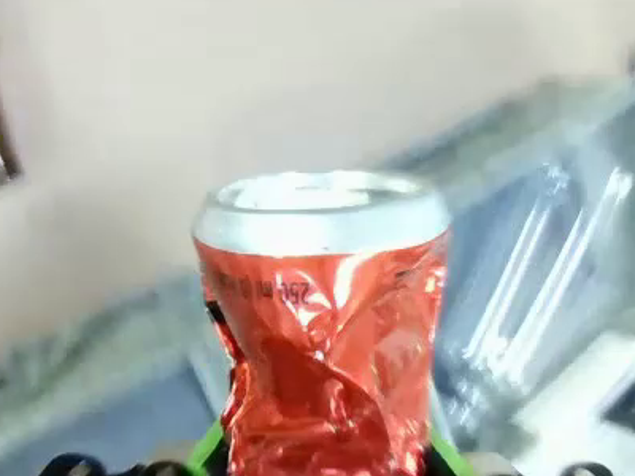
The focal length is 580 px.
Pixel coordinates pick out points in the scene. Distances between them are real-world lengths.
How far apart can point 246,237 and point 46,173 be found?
26.9cm

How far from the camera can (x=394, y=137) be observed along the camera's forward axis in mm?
408

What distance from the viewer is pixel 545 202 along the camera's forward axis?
1.516ft

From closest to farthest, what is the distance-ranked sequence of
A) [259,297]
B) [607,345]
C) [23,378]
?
[259,297] < [23,378] < [607,345]

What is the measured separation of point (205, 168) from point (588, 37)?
0.37 m

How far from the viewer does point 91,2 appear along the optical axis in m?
0.32

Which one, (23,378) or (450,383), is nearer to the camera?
(23,378)

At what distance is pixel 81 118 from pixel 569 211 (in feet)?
1.30

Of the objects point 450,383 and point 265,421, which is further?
point 450,383

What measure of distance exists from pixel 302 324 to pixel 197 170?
273 millimetres

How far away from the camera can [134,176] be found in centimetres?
34.2

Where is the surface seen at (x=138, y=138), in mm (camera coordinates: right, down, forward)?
(-109, -62, 340)

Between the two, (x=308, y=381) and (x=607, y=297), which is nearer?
(x=308, y=381)

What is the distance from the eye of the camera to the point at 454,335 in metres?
0.44

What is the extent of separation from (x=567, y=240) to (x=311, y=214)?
0.44 meters

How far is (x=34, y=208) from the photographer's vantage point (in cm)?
32.0

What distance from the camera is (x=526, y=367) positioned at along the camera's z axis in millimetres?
466

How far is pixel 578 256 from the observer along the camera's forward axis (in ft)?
1.60

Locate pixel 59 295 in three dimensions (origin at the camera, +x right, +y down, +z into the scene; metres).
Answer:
(-0.159, 0.035, 0.331)

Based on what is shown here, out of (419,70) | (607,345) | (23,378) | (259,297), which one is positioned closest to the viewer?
(259,297)

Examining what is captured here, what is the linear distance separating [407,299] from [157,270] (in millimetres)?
275

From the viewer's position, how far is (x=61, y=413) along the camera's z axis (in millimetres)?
235

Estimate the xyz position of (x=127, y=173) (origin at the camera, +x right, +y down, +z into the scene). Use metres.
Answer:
(-0.116, -0.040, 0.340)
